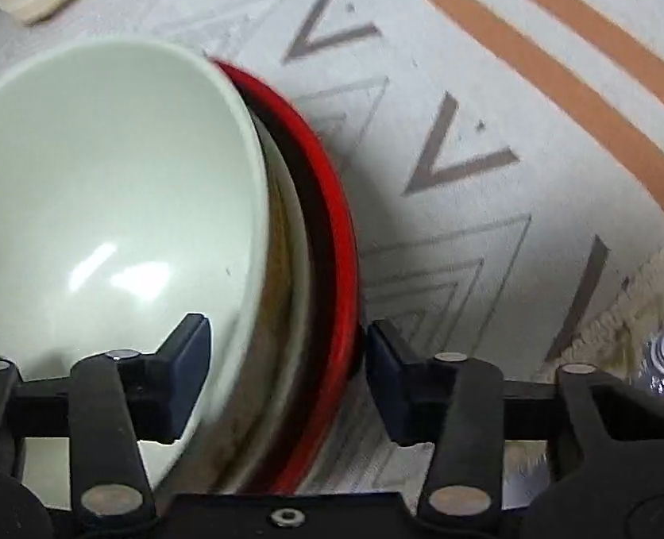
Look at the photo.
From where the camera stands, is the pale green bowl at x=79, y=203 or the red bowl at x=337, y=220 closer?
the red bowl
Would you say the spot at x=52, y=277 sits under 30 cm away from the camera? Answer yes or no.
yes
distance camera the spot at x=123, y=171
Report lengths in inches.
about 6.7 in
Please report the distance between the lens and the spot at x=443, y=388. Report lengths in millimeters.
about 100 mm
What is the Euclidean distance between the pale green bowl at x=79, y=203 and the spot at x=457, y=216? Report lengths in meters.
about 0.129 m
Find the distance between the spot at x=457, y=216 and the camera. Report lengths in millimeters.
about 208 mm
